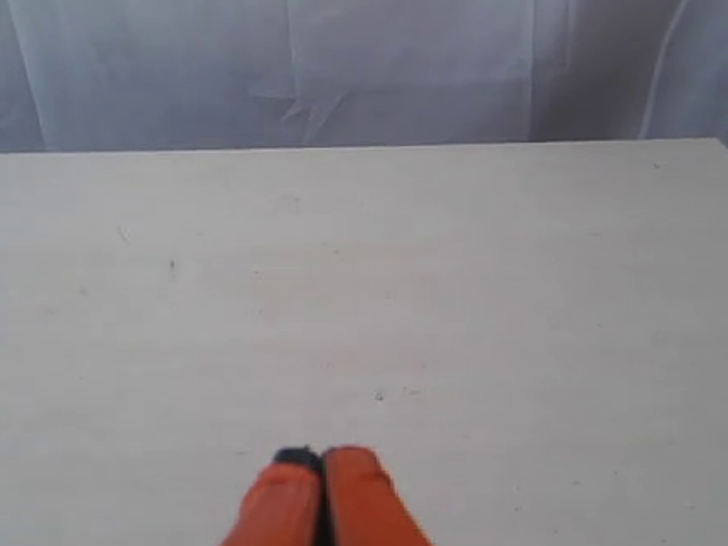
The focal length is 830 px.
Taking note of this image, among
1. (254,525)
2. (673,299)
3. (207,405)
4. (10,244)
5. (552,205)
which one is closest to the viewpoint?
(254,525)

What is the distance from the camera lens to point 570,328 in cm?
49.2

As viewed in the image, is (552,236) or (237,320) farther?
(552,236)

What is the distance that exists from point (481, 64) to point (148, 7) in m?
0.311

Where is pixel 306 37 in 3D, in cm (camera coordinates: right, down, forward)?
(-5.3, -21.8, 77.1)

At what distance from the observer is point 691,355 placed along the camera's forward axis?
0.472 m

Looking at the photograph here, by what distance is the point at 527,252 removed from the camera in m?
0.565

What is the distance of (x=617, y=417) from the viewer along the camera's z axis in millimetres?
429

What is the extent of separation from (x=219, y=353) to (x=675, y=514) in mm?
246

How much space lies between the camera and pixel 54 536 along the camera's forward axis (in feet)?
1.173

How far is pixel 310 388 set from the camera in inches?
17.41

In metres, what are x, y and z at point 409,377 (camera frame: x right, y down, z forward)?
(0.025, 0.057, 0.451)

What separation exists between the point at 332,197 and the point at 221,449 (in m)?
0.272

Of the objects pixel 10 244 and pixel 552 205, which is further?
pixel 552 205

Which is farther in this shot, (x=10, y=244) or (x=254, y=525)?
(x=10, y=244)

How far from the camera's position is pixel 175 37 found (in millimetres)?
771

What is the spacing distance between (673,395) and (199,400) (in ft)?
0.817

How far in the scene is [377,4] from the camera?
75.5 cm

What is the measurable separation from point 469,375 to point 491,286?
9.2cm

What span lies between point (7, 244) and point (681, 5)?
23.91 inches

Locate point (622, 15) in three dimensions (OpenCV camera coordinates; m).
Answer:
(0.233, -0.232, 0.768)

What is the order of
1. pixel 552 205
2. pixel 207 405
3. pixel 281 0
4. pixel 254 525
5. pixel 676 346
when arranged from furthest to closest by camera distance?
pixel 281 0 → pixel 552 205 → pixel 676 346 → pixel 207 405 → pixel 254 525

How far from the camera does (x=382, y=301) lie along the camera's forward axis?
1.682 feet
